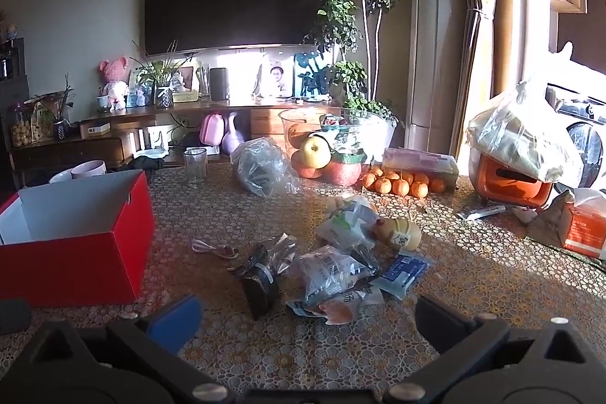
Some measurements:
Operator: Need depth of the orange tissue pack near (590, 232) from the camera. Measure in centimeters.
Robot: 44.6
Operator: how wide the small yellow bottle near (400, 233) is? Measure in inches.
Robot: 1.8
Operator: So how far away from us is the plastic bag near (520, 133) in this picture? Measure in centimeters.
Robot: 55.7
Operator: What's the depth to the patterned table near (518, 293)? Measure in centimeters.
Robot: 40.1
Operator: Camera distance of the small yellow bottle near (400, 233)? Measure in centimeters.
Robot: 47.0
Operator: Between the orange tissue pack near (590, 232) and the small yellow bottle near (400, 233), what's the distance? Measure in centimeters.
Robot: 37.6
